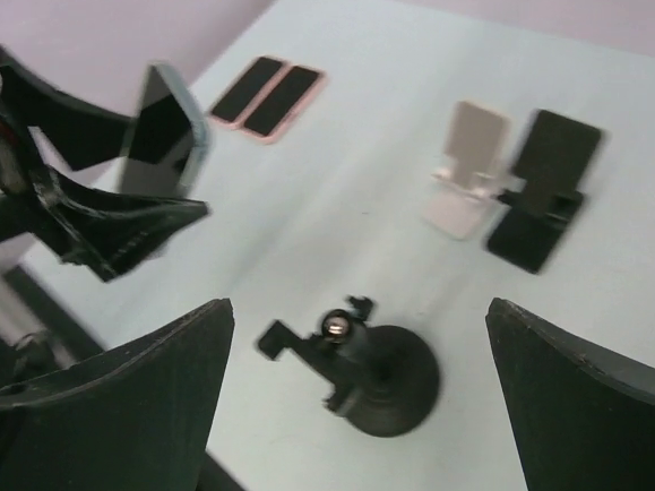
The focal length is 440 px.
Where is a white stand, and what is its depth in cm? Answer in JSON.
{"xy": [476, 136], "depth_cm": 45.2}
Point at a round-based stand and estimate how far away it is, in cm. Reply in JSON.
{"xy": [388, 408], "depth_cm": 42.9}
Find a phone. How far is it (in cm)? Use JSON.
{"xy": [268, 120], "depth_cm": 67.0}
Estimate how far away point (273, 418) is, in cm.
46.6
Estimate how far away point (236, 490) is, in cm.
44.5
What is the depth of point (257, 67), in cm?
74.1
